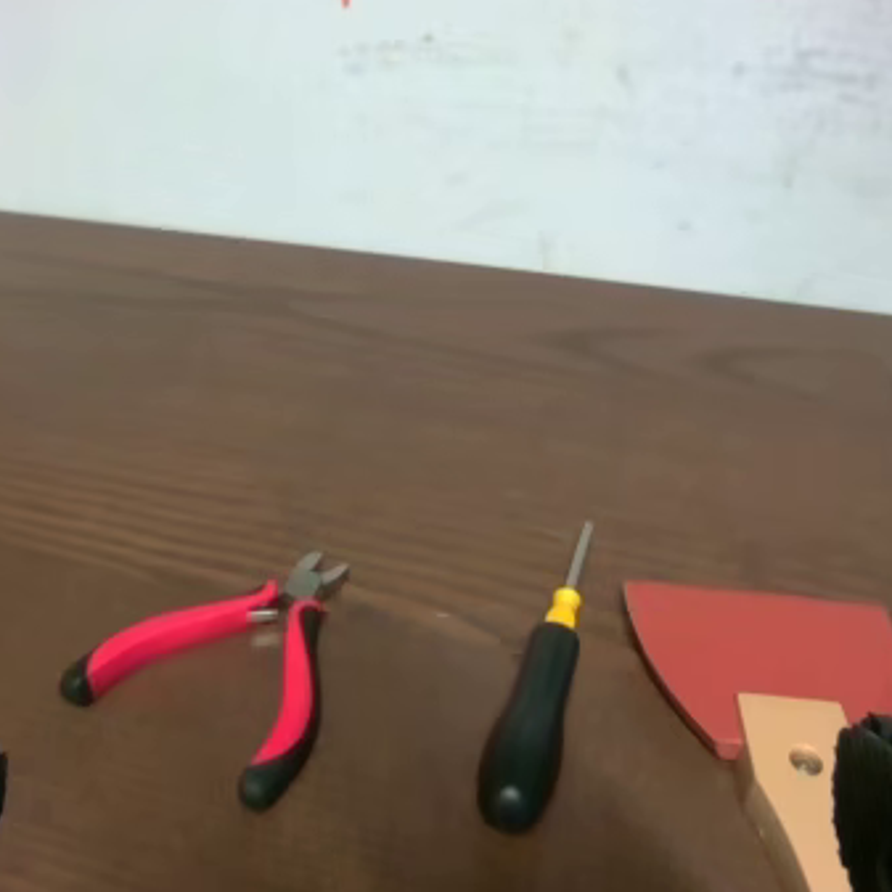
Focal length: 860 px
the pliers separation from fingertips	23.1 cm
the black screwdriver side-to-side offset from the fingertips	right by 3.2 cm
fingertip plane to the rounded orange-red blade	17.5 cm
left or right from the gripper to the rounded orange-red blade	right
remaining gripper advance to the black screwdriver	12.7 cm
